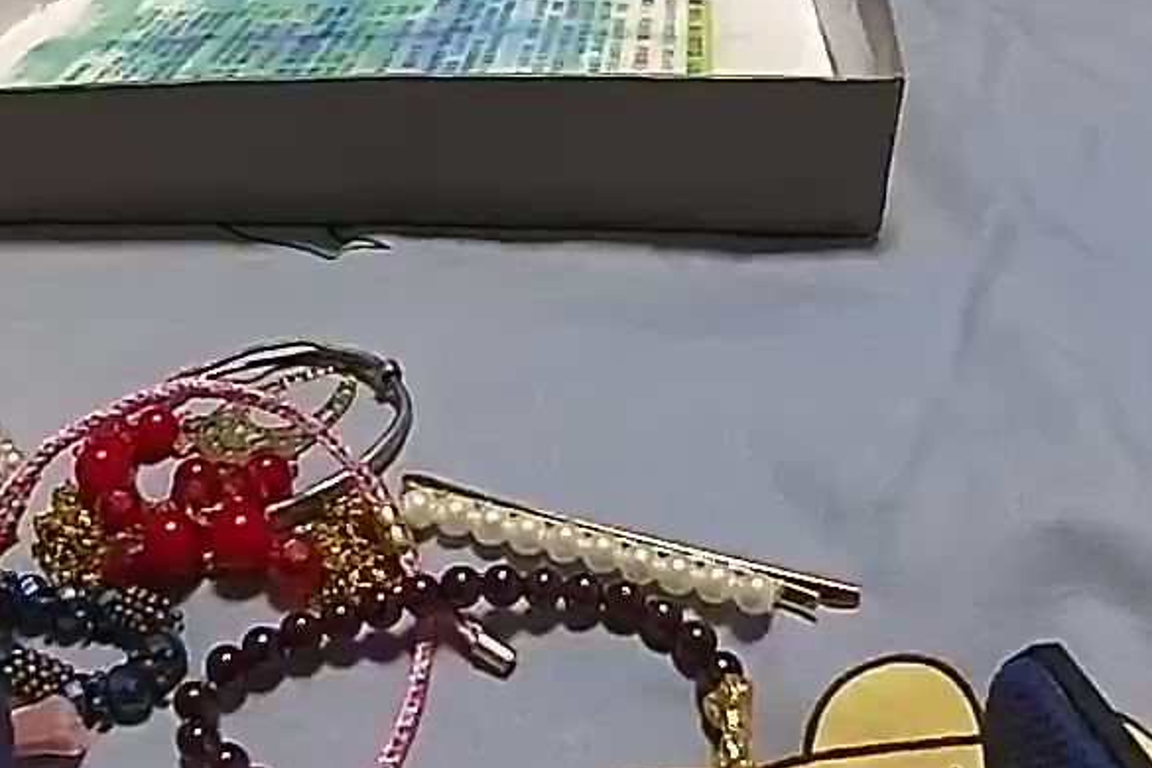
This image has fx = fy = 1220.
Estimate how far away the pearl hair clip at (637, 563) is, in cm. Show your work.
Real size ≈ 6.3 cm
Endpoints: (399, 502), (818, 610)
Apparent size = √((818 - 399)² + (610 - 502)²) = 433 px
Depth = focal length × real size / apparent size = 1220 × 6.3 / 433 = 17.8 cm
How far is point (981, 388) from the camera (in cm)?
20.1
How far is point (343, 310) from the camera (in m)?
0.239
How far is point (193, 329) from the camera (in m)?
0.238
